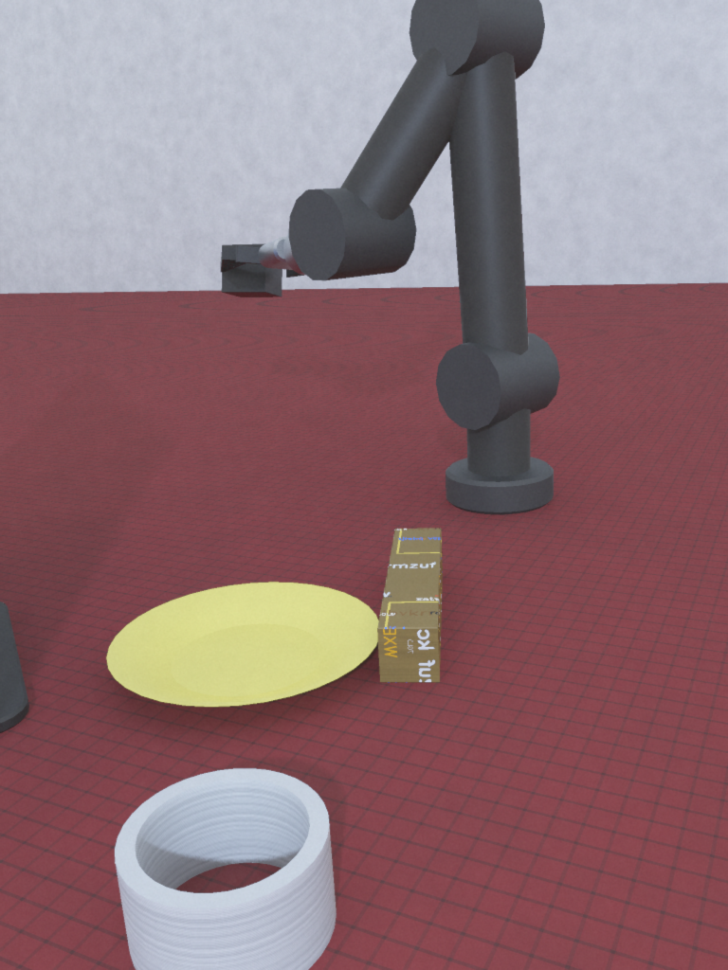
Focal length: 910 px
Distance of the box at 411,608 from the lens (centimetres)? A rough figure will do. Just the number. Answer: 63
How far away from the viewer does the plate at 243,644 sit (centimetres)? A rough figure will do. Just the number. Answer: 67
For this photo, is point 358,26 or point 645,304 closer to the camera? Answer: point 645,304
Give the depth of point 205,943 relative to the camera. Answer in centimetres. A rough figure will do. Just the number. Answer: 36
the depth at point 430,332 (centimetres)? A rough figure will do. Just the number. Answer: 227
